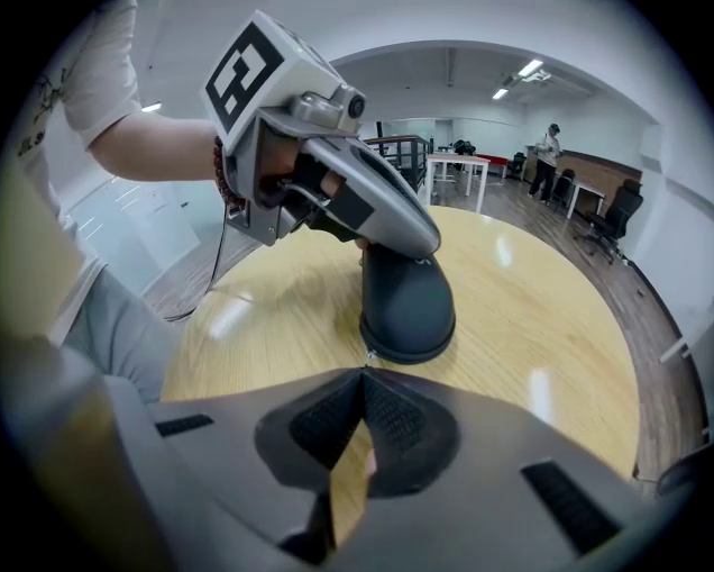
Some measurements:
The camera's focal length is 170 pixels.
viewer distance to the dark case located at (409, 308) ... 11.8 cm
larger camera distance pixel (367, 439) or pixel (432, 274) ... Pixel (432, 274)
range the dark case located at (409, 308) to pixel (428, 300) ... 1.6 cm
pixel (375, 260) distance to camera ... 13.9 cm
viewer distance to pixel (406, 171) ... 196.0 cm
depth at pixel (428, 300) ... 11.8 cm
